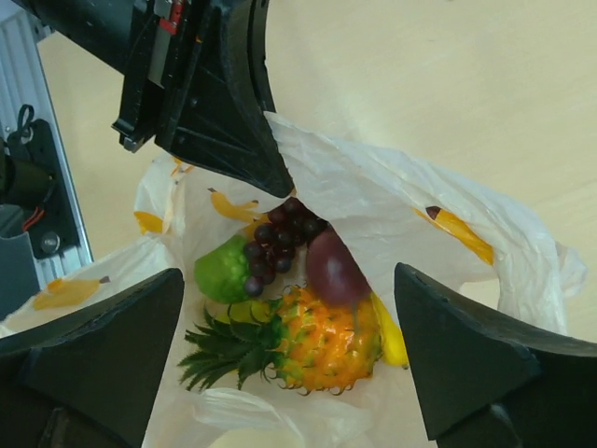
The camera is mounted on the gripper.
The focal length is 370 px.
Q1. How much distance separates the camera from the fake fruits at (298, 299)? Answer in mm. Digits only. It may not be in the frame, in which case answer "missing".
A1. 335

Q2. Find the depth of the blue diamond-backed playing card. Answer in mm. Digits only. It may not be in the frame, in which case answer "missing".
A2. missing

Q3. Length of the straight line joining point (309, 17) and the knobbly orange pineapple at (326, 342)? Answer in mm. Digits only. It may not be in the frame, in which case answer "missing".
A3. 387

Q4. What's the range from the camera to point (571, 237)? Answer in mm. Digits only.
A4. 363

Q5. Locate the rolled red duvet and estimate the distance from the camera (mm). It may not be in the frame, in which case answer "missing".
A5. missing

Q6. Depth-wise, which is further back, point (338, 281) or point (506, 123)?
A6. point (506, 123)

